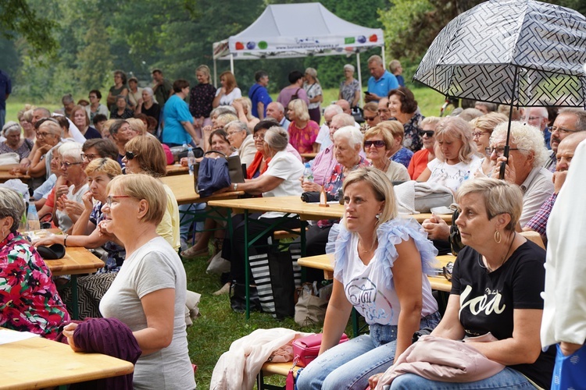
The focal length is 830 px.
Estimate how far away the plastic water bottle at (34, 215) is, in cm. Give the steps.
Opposite edges: (32, 201), (33, 230)
True span ≈ 19.9 cm
Span in pixels = √((33 − 32)² + (230 − 201)²) = 29 px
Distance from the camera = focal length × true span / span in pixels = 830 × 19.9 / 29 = 569.6 cm
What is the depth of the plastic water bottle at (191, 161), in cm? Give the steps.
Opposite edges: (191, 147), (191, 175)
True span ≈ 31.2 cm
Span in pixels = 175 − 147 = 28 px
Distance from the camera = focal length × true span / span in pixels = 830 × 31.2 / 28 = 924.9 cm
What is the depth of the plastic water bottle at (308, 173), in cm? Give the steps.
Opposite edges: (308, 161), (308, 181)
True span ≈ 16.1 cm
Span in pixels = 181 − 161 = 20 px
Distance from the camera = focal length × true span / span in pixels = 830 × 16.1 / 20 = 668.2 cm
